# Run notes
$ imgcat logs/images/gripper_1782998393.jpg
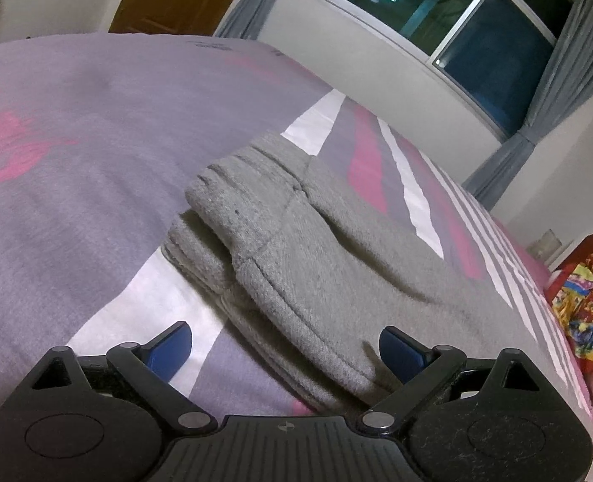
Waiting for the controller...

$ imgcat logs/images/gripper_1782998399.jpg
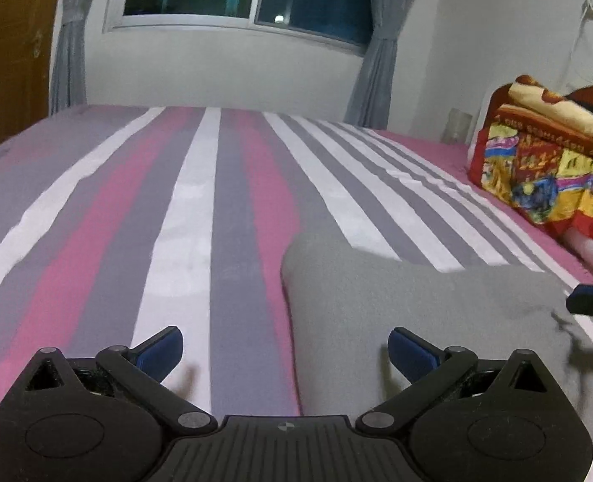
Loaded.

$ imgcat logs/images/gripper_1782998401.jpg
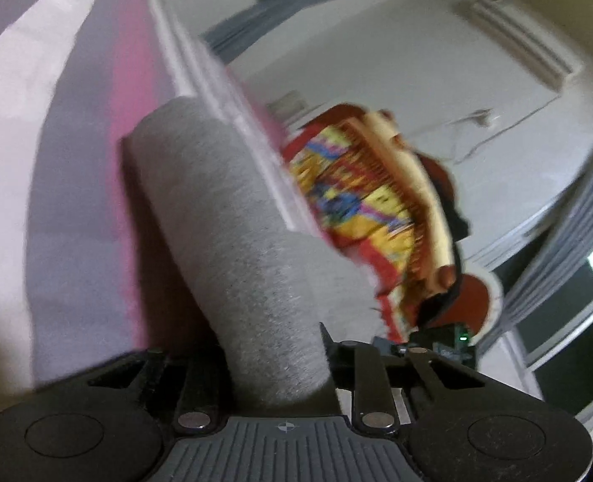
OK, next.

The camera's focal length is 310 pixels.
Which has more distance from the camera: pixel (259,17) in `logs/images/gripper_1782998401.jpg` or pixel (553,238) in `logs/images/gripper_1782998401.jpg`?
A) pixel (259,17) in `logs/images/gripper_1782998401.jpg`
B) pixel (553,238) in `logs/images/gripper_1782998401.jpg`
A)
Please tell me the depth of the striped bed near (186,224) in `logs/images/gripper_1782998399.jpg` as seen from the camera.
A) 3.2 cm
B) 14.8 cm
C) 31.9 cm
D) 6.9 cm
C)
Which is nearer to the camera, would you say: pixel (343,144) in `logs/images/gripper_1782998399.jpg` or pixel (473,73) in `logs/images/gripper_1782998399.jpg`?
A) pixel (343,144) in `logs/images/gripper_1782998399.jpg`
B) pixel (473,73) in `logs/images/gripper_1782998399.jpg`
A)
